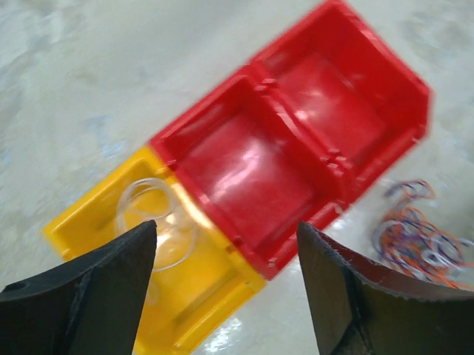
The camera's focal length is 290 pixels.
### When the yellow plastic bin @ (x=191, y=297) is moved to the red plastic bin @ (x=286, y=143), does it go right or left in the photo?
right

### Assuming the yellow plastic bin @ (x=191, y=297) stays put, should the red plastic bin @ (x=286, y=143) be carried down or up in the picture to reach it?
down

